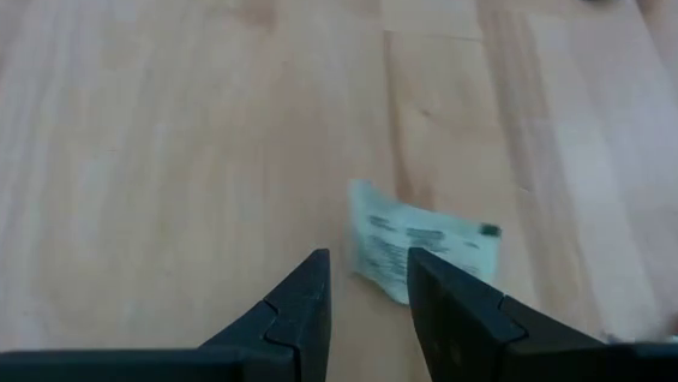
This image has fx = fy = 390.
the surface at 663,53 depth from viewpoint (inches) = 7.8
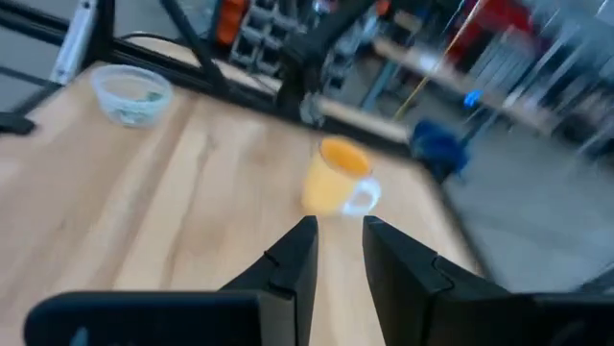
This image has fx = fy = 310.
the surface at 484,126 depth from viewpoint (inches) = 118.1
